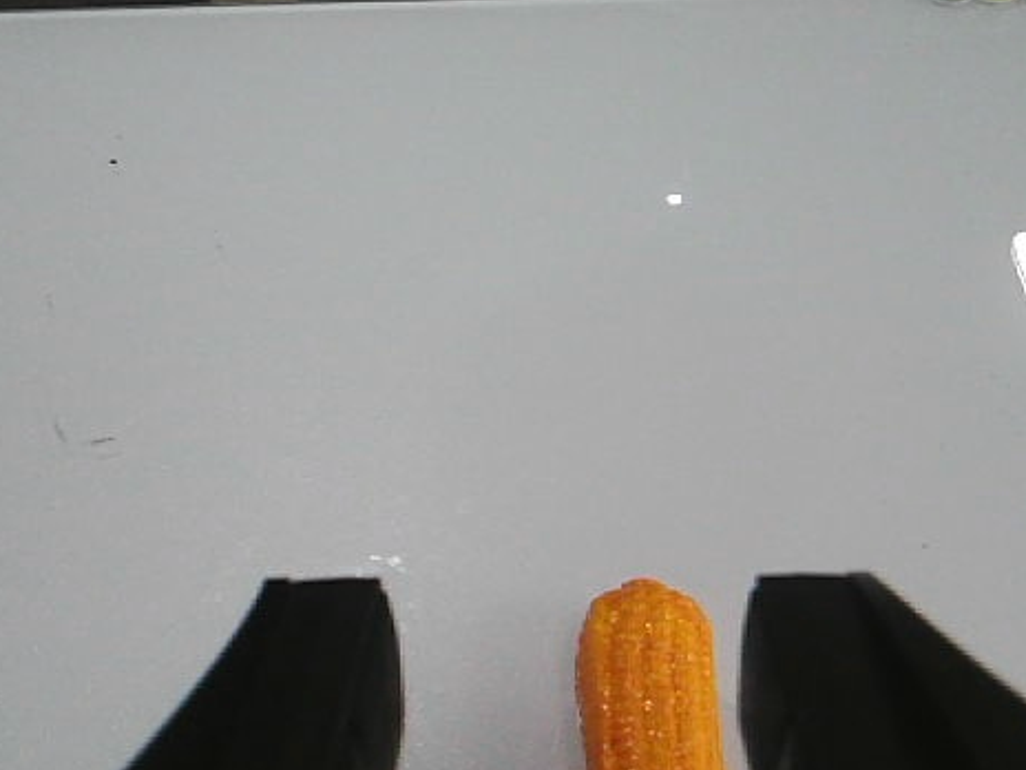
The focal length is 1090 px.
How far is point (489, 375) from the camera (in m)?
0.500
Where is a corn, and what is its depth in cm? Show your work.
Pixel: (646, 682)
Endpoints: (587, 760), (721, 746)
Size in the image = sqrt((721 - 587)^2 + (760 - 746)^2) = 135 px
True size: about 4.1 cm
Depth = focal length * true size / size in the image = 1090 * 4.1 / 135 = 33.1 cm
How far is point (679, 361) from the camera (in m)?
0.499
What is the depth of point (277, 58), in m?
0.713
